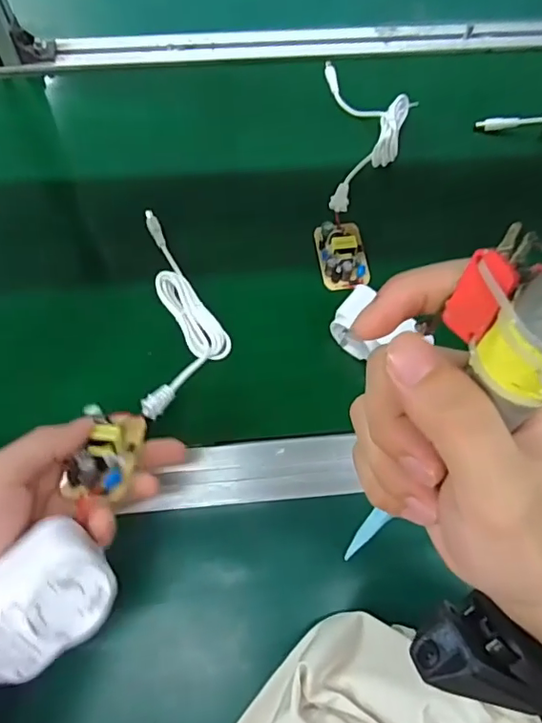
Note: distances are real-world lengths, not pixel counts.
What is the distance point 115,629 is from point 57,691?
0.044m

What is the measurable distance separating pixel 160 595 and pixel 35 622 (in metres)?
0.114

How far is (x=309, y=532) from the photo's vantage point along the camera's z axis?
0.348m

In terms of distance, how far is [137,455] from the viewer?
32.1 centimetres

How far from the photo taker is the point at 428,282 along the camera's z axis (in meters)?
0.178

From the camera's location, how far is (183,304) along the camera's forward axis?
40.2 centimetres

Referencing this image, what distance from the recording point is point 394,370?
163mm

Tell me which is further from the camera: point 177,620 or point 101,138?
point 101,138

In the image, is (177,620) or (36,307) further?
(36,307)

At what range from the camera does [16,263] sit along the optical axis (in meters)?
0.579

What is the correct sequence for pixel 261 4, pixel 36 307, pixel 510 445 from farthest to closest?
1. pixel 261 4
2. pixel 36 307
3. pixel 510 445

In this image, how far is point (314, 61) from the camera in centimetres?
54.6

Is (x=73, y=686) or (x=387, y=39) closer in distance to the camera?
(x=73, y=686)

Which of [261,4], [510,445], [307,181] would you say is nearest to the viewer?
[510,445]

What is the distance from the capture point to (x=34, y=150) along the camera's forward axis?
1.934ft

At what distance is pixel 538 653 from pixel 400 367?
0.458 feet

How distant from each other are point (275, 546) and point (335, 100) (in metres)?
0.425

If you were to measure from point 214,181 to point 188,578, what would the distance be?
1.237 ft

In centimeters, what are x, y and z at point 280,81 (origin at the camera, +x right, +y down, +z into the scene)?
(0.9, -28.4, 53.6)

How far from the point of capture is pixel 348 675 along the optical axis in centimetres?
29.7

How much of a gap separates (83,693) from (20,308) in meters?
0.402

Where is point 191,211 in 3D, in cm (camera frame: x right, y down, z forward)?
(-8.1, -15.3, 54.1)

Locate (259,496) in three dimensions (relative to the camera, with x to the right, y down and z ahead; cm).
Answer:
(-0.8, 9.1, 36.2)
